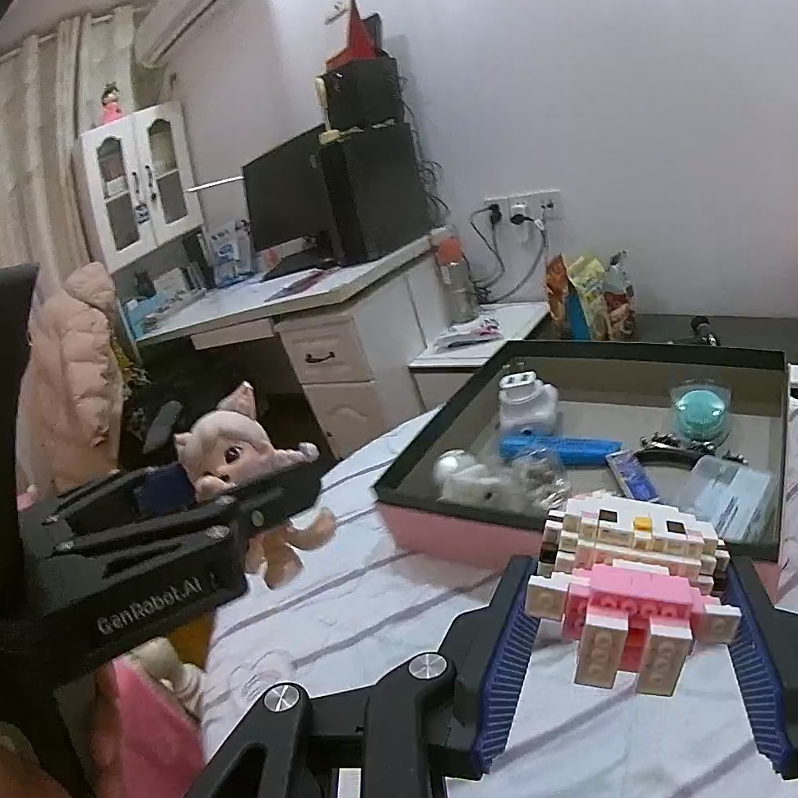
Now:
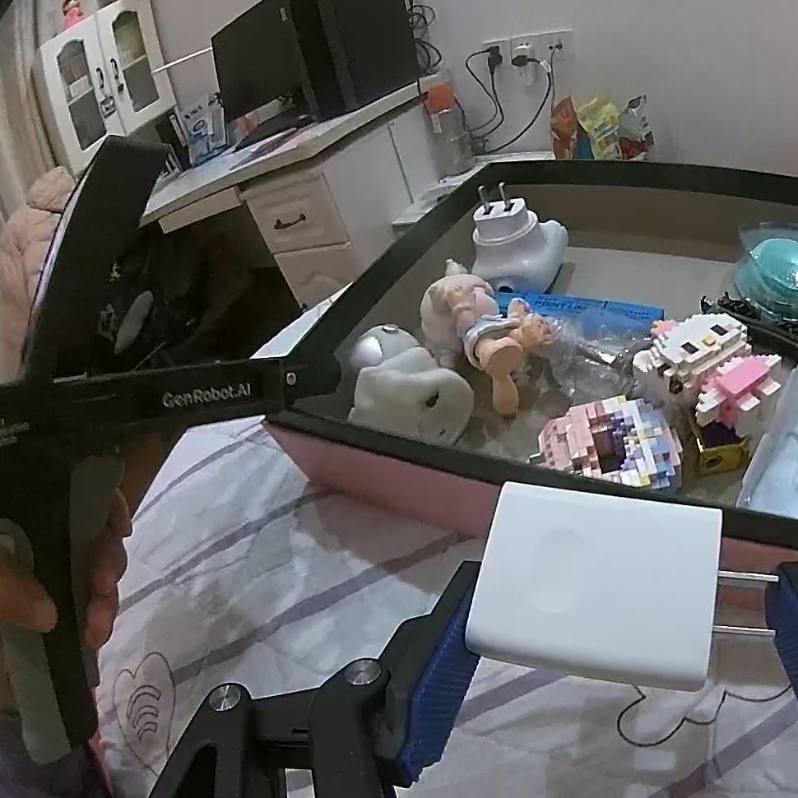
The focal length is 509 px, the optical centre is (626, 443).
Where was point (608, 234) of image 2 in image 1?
[589, 391]
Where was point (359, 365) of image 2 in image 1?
[444, 472]
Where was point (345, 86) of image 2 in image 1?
[367, 236]
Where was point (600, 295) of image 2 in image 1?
[581, 435]
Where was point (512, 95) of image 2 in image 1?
[510, 250]
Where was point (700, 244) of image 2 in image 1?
[650, 396]
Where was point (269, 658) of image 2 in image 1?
[375, 645]
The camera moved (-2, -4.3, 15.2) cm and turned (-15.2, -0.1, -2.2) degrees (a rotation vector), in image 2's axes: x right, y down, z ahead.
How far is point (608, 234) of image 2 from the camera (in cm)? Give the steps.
Same point in image 1: (589, 391)
Lens distortion: too large to triangulate
Depth: about 31.7 cm
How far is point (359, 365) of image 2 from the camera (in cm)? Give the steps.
Same point in image 1: (444, 472)
Lens distortion: too large to triangulate
Depth: about 20.2 cm
